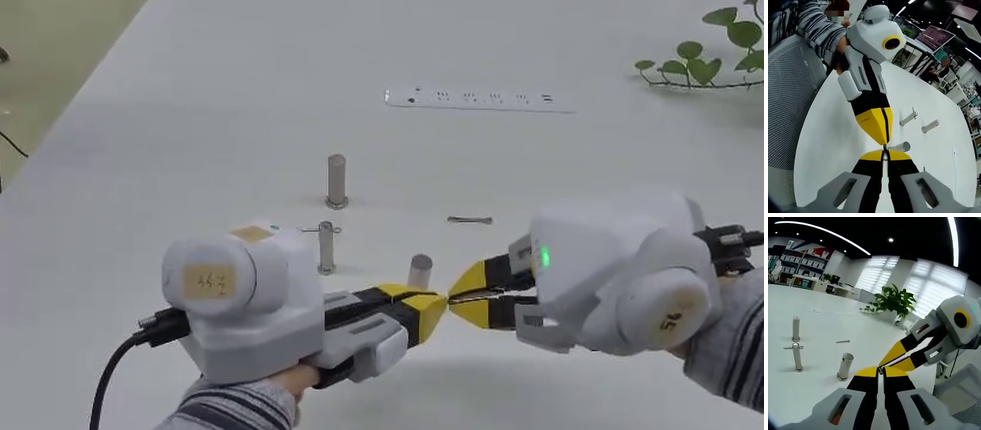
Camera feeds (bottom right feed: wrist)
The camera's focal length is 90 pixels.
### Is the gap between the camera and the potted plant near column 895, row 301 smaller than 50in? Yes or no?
yes

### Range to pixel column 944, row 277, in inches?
about 71.1in

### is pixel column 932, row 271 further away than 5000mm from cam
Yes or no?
no

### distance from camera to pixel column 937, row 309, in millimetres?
about 131mm

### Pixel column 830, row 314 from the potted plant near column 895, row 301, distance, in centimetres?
about 57.4cm

